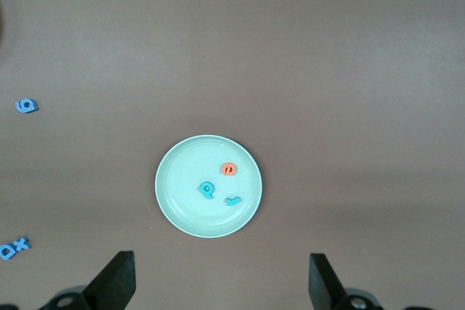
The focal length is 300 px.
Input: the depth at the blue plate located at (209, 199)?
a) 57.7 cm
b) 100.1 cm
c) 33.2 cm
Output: a)
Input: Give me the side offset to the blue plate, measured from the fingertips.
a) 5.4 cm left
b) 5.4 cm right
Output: a)
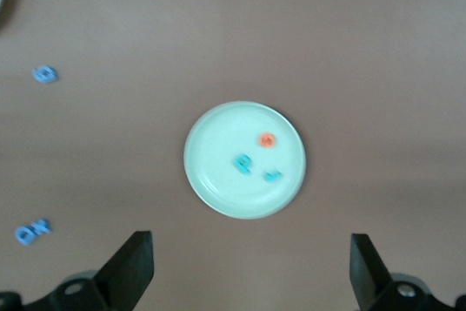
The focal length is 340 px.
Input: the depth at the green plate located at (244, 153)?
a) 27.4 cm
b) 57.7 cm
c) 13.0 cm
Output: b)
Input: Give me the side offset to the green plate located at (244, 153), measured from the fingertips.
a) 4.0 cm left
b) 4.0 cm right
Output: a)
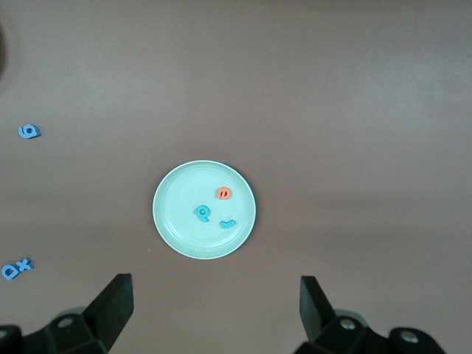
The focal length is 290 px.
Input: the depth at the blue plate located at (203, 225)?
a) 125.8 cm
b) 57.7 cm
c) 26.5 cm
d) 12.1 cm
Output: b)
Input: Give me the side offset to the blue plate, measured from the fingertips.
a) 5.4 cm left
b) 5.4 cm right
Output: a)
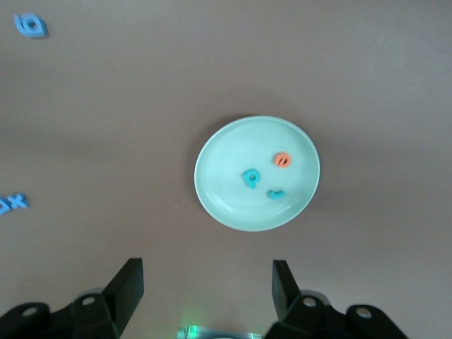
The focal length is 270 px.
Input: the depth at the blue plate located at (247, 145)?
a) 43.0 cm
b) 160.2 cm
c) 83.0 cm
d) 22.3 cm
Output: a)
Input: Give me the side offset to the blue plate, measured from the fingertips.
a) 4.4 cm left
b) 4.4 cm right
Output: b)
